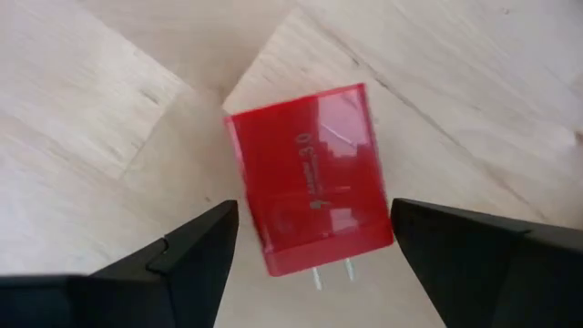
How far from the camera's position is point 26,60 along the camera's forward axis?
0.102 m

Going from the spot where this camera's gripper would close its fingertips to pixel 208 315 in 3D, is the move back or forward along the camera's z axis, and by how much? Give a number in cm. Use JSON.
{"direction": "back", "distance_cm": 3.0}

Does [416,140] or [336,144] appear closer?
[336,144]

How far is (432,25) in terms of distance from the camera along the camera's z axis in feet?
0.366

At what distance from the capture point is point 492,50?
115 mm

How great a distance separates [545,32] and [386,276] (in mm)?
118

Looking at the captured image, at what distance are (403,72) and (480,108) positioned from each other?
3.7cm

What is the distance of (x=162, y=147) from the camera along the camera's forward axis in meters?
0.112

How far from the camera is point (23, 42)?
0.101 meters

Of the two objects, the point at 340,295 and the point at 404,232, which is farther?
the point at 340,295

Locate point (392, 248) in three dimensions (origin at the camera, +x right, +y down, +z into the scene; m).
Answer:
(0.044, 0.037, 0.129)

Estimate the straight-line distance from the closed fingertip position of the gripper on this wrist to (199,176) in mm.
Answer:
48

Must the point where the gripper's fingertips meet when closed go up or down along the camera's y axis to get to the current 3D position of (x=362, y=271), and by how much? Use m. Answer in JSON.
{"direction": "down", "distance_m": 0.029}

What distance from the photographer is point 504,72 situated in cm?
11.8

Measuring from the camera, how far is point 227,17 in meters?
0.105

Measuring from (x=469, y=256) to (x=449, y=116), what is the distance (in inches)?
2.74

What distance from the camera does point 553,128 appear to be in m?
0.124

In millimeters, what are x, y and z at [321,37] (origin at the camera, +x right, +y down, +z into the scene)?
(11, -46, 109)

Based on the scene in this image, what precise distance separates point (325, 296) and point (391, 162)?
0.065m

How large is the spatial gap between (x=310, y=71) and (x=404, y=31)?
0.127ft

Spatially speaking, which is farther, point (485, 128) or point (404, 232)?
point (485, 128)

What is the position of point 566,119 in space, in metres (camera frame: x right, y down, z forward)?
(0.117, -0.019, 0.124)

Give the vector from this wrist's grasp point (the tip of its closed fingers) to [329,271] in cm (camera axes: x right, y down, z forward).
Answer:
(0.6, 2.8, 1.9)

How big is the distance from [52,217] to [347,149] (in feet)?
0.376

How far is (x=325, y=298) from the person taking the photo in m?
0.131
